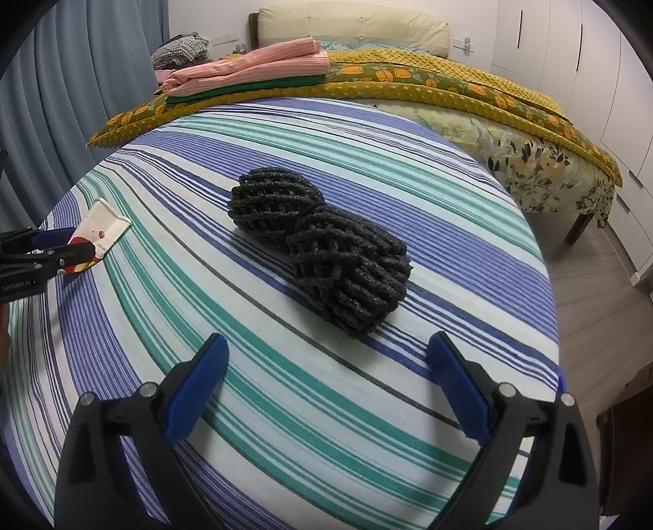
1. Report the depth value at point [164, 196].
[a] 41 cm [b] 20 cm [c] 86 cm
b
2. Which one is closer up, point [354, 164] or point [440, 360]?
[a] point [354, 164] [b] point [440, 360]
b
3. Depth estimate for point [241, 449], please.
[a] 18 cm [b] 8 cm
b
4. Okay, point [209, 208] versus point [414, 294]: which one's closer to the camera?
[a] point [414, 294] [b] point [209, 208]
a
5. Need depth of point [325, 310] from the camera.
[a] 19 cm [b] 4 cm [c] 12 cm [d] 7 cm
c
